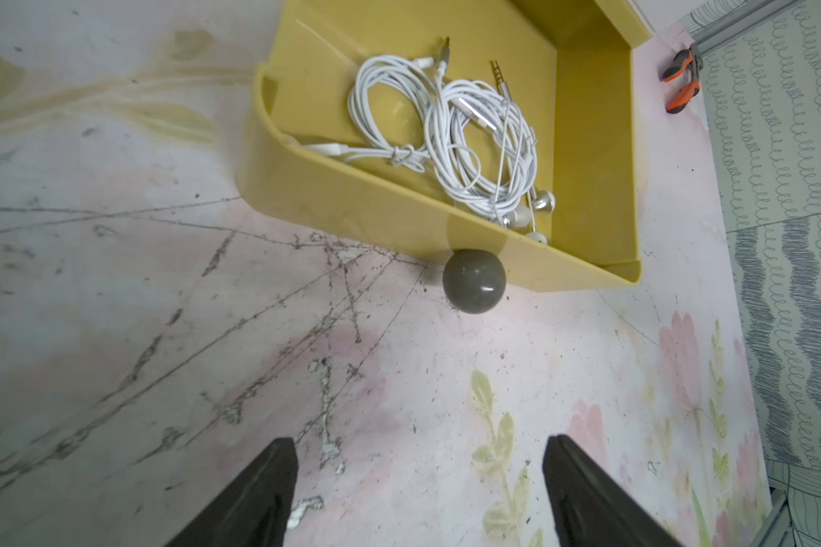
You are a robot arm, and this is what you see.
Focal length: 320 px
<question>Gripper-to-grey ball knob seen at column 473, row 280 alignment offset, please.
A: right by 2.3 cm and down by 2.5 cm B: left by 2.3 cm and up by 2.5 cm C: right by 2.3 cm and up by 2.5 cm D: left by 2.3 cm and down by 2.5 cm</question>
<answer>C</answer>
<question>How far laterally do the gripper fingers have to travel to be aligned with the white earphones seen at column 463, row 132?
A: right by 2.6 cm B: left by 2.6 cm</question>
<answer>A</answer>
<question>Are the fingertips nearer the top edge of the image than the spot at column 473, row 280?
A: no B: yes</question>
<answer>A</answer>
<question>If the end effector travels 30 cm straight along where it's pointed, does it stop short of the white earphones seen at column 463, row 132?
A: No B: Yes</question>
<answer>A</answer>
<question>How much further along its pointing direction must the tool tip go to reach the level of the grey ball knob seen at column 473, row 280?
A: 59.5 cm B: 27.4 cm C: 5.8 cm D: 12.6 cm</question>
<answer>C</answer>
